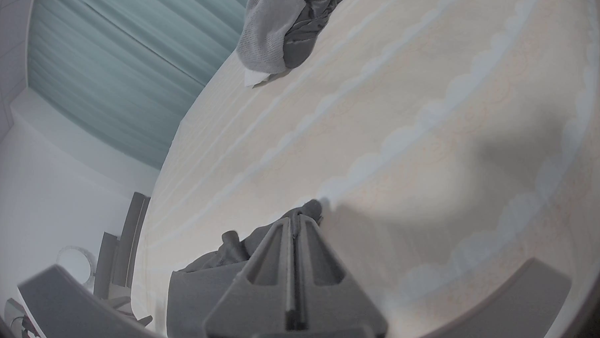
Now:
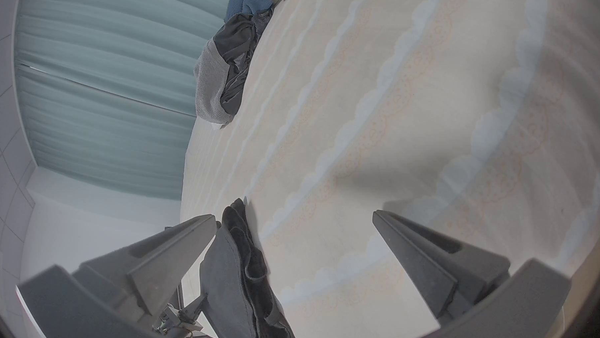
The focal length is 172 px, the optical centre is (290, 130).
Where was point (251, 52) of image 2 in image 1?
[335, 3]
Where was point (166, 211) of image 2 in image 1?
[139, 176]
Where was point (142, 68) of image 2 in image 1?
[165, 16]
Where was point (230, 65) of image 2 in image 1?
[306, 5]
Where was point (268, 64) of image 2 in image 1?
[385, 8]
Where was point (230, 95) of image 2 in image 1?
[299, 38]
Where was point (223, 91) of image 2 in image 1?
[290, 30]
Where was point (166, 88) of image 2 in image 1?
[183, 45]
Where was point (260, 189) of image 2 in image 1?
[401, 187]
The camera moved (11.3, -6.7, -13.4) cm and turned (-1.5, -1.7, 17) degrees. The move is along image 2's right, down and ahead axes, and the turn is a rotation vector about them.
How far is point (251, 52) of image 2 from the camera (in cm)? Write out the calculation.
In image 1: (335, 3)
Lens distortion: too large to triangulate
Depth: about 39.7 cm
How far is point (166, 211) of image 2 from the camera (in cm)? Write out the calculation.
In image 1: (139, 176)
Lens distortion: too large to triangulate
Depth: about 210.6 cm
